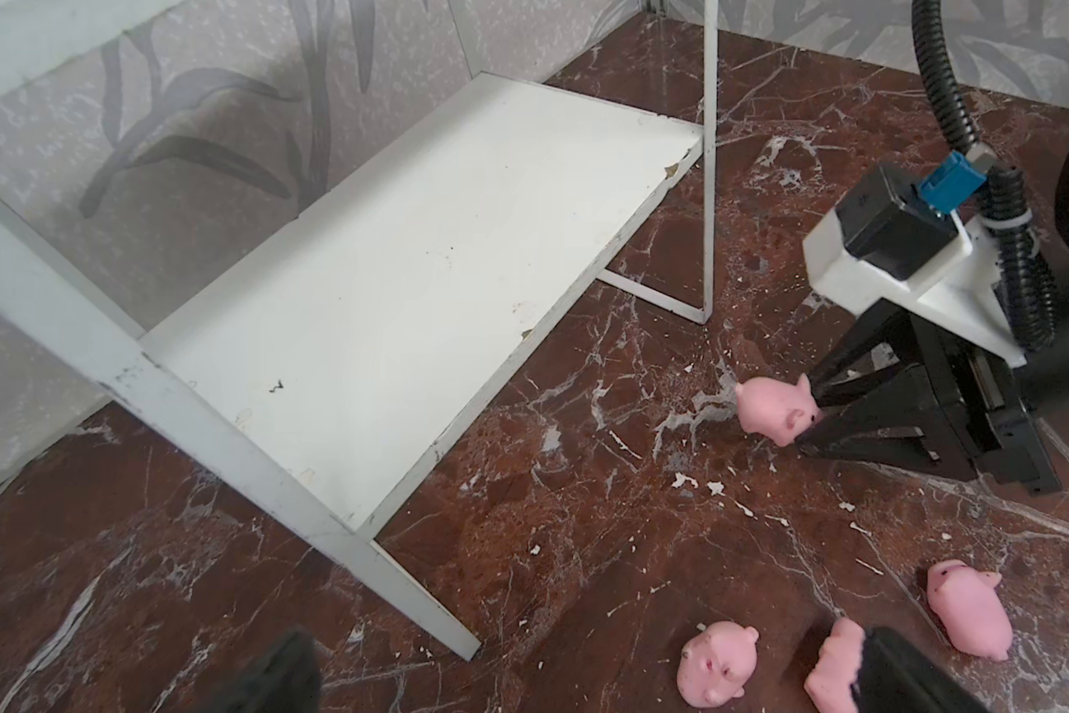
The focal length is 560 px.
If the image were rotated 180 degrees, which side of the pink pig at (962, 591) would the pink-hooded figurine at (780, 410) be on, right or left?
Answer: Right.
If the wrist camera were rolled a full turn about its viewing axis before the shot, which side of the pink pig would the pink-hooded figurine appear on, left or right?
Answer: Left.
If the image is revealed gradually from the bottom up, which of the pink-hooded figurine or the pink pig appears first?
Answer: The pink pig.
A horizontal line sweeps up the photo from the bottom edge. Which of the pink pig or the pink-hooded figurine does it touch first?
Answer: The pink pig.
